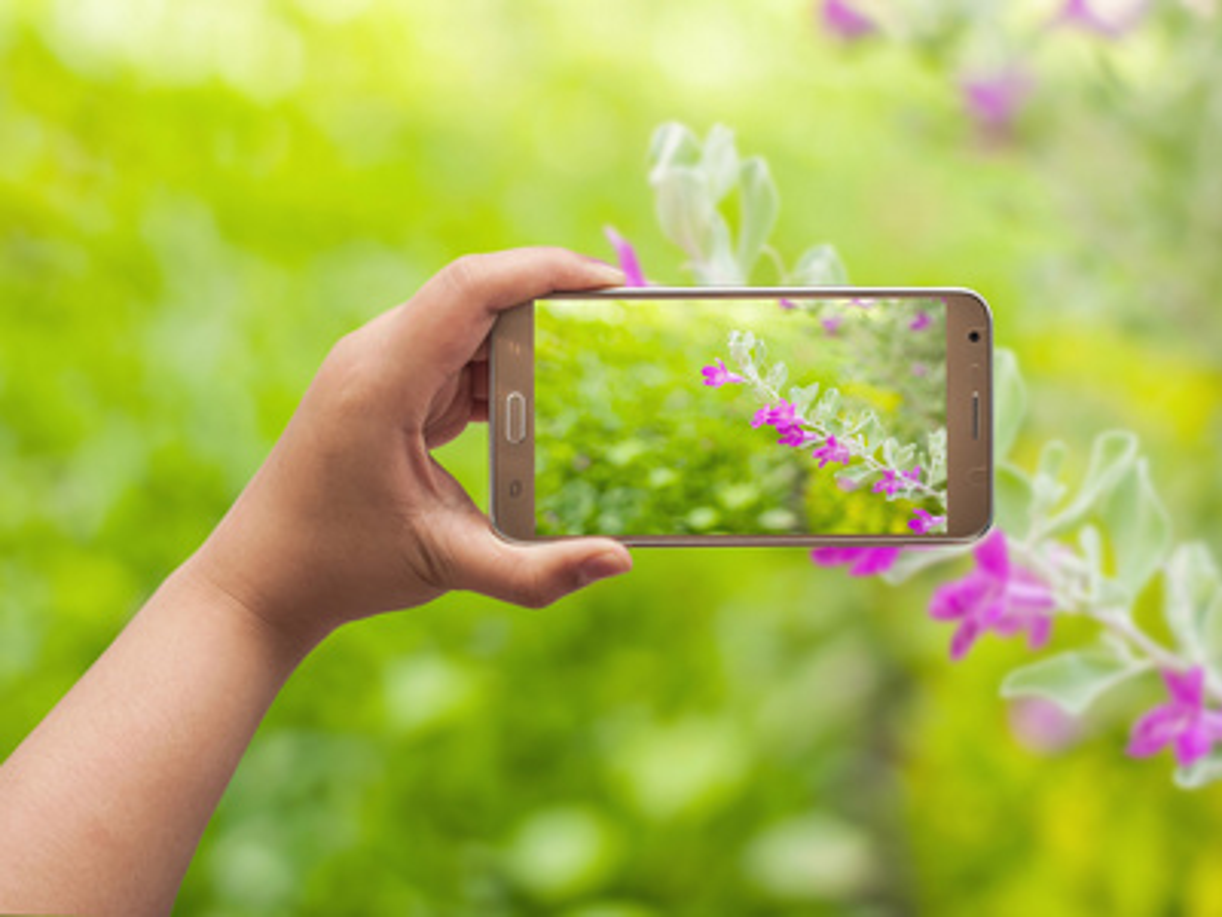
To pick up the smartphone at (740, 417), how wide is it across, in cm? 7.5 centimeters
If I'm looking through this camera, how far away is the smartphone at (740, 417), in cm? 63.4 centimeters
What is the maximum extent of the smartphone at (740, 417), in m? 0.150 meters
